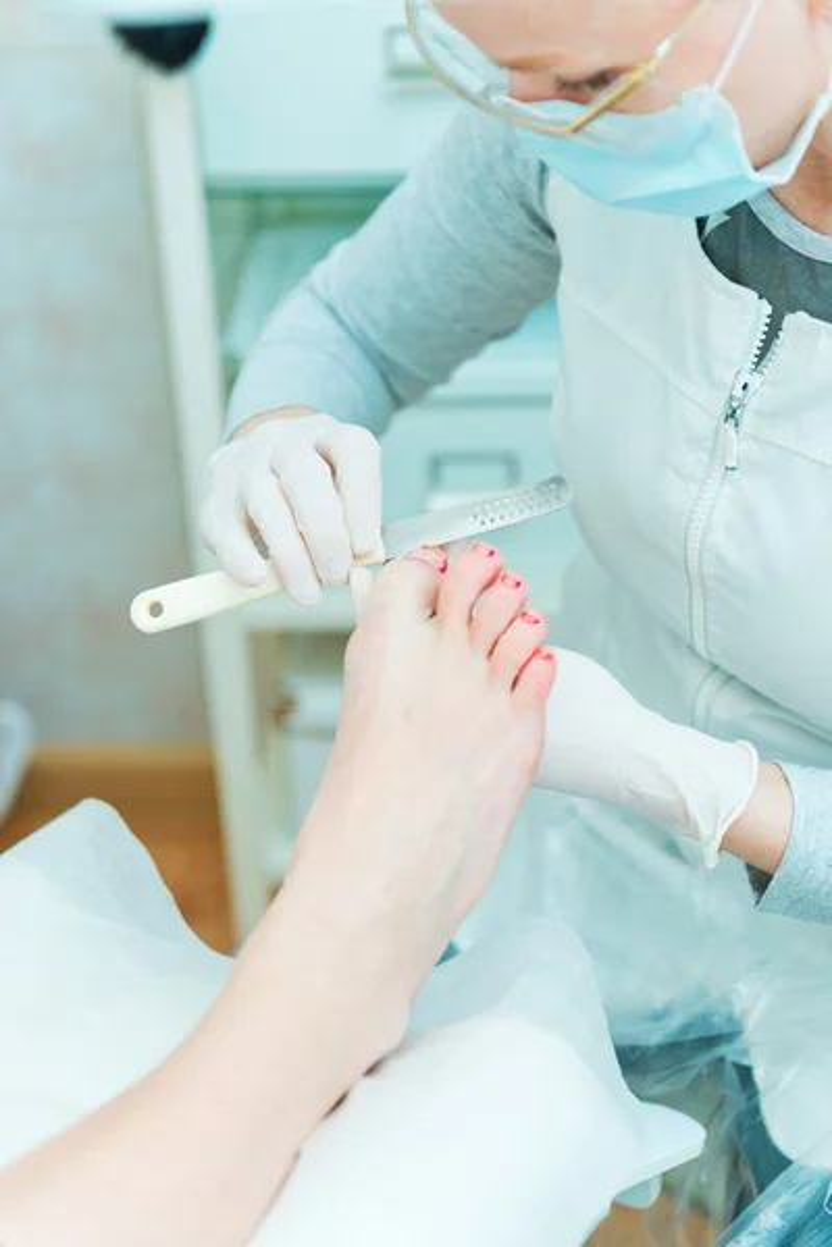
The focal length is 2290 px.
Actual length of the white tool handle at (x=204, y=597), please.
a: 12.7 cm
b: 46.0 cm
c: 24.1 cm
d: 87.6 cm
a
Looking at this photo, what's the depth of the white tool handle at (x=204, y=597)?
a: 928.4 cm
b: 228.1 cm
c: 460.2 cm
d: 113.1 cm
d
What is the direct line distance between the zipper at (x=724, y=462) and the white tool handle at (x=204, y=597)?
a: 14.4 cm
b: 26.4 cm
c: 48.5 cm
b
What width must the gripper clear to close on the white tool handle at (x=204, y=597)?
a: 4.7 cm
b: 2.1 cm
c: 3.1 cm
b
